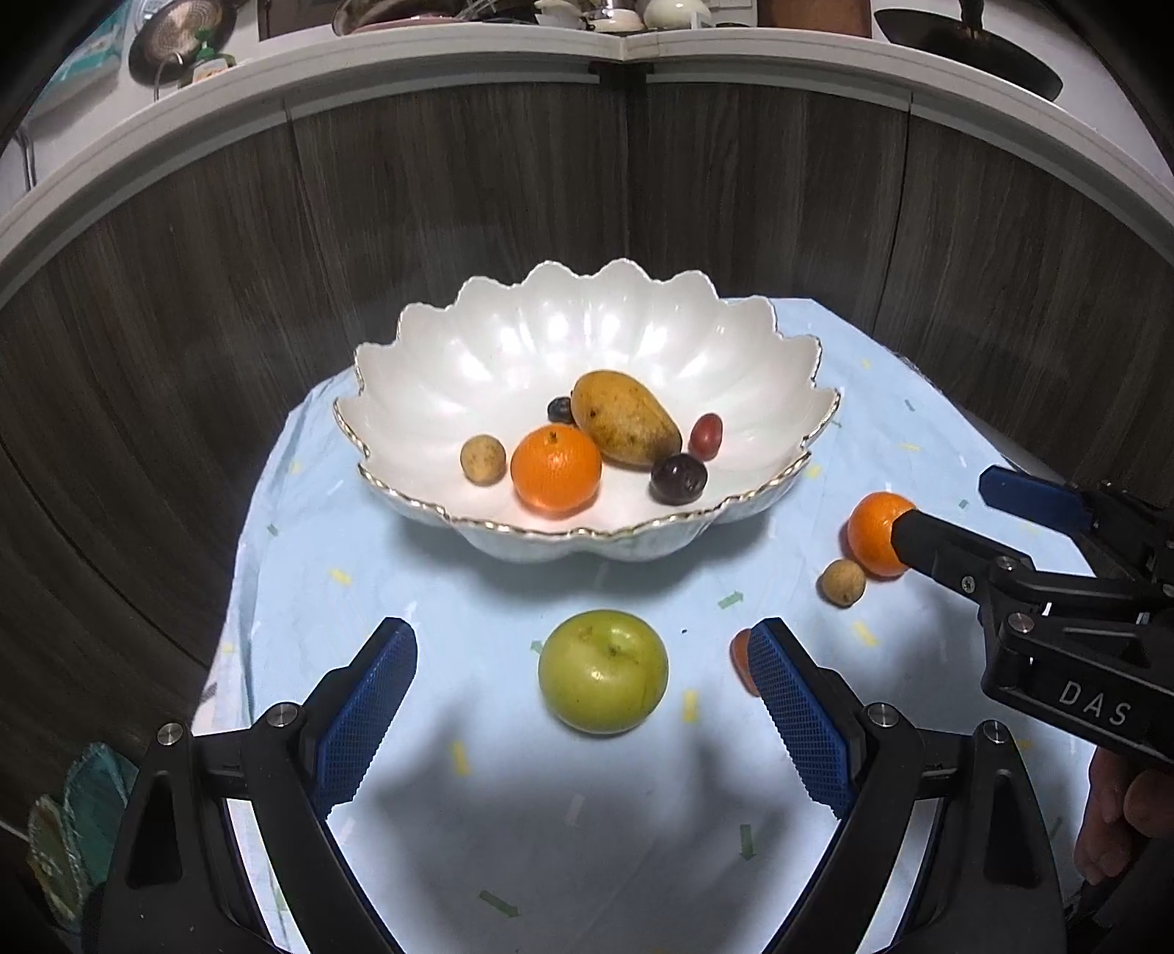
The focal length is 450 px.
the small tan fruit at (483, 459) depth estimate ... 23.7 centimeters
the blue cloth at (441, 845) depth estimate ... 12.9 centimeters
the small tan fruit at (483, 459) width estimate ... 2.5 centimeters
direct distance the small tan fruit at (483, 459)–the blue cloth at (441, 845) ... 18.8 centimeters
